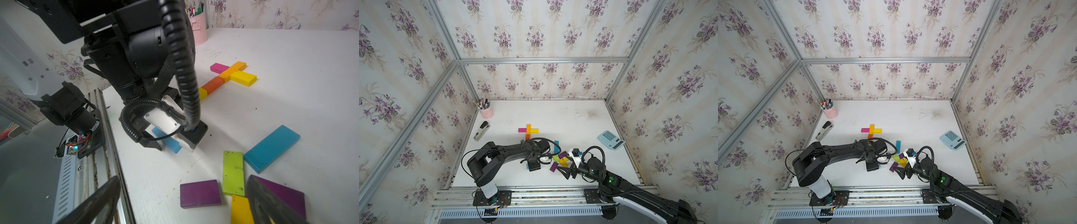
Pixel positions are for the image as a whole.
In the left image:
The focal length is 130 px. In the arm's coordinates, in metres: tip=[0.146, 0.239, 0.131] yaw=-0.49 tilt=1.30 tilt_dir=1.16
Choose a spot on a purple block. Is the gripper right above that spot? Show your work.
Purple block: pixel (200, 193)
Spot straight below the gripper: (206, 218)
Gap right in the picture ≈ -0.004 m
Gap up in the picture ≈ 0.026 m
Picture right, in the arm's axes = (cos(yaw), sin(yaw)) = (cos(-0.49), sin(-0.49)) = (0.882, -0.471)
Picture up, in the arm's axes = (-sin(yaw), cos(yaw)) = (0.471, 0.882)
Move = gap right × picture right + gap up × picture up = -0.004 × (0.882, -0.471) + 0.026 × (0.471, 0.882) = (0.009, 0.025) m
New position = tip + move = (0.146, 0.239) + (0.009, 0.025) = (0.155, 0.264) m
Distance to move = √(0.009² + 0.025²) = 0.027 m
Lined up (within 0.02 m)? 0.027 ≥ 0.02, so no
